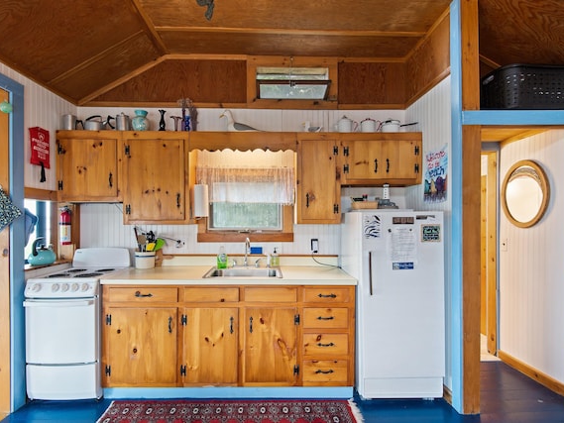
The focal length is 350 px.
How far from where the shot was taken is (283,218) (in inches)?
135

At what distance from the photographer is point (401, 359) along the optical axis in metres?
2.63

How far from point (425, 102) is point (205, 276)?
236 cm

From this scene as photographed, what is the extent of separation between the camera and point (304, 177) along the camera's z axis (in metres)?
3.05

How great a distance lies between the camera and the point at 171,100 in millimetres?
3393

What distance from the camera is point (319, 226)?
11.2ft

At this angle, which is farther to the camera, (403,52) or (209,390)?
(403,52)

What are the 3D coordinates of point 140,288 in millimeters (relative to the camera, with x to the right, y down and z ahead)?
(-1095, 598, 2735)

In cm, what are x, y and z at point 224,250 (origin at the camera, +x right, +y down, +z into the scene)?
(-55, 37, 339)

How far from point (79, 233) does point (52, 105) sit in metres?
1.18

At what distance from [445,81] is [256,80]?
1.63 meters

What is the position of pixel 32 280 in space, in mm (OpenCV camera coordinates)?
(-1870, 520, 2668)

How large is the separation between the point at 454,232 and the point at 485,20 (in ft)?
5.13

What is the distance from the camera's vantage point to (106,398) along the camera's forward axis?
273 centimetres

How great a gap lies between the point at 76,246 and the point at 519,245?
4163mm

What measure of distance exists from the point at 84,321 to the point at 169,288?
2.14 feet

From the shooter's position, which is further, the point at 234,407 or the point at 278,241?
the point at 278,241

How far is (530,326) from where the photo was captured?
120 inches

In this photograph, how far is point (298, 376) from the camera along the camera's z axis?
2.70m

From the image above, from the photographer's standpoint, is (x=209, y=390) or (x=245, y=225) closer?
(x=209, y=390)

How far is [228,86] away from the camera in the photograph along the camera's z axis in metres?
3.39
